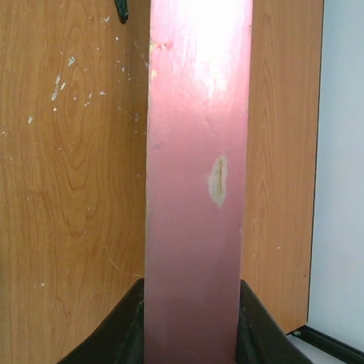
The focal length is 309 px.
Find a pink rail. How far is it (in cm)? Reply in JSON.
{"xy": [194, 171], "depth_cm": 7.1}
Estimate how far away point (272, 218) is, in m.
0.651
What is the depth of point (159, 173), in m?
0.071
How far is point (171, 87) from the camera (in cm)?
6.9
